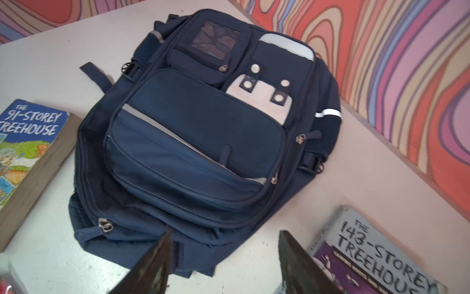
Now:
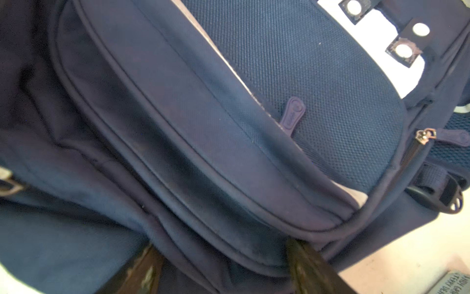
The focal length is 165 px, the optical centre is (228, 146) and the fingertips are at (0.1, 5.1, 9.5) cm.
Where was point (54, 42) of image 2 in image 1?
[108, 165]
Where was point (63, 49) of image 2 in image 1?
[112, 166]
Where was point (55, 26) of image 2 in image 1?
[106, 156]
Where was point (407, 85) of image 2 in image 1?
[284, 116]
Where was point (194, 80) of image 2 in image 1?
[175, 157]
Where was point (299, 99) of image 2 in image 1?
[227, 145]
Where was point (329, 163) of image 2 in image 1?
[246, 171]
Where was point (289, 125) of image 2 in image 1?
[224, 161]
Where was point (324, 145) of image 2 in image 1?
[243, 163]
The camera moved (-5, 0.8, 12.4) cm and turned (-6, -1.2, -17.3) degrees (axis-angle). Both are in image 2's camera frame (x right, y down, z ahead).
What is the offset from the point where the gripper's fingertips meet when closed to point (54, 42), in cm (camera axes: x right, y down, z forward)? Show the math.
Same point in image 1: (108, 165)
Lens distortion: small, but non-square pixels can throw off triangulation
Depth ~ 8.4 cm
Right of the camera ~ -8.9 cm
Down from the camera ~ -4.9 cm
From the fingertips = (right, down, depth) - fingertips = (-8.9, -4.9, 8.4) - (0.1, 5.1, 9.5) = (-9.0, -10.0, -1.1) cm
Between the fingers? no
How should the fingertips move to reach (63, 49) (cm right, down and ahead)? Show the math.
Same point in image 1: (112, 166)
Lens distortion: small, but non-square pixels can throw off triangulation
Depth ~ 8.4 cm
Right of the camera ~ -8.5 cm
Down from the camera ~ -4.6 cm
From the fingertips = (right, down, depth) - fingertips = (-8.5, -4.6, 8.4) - (0.1, 5.1, 9.5) = (-8.6, -9.7, -1.1) cm
Between the fingers? no
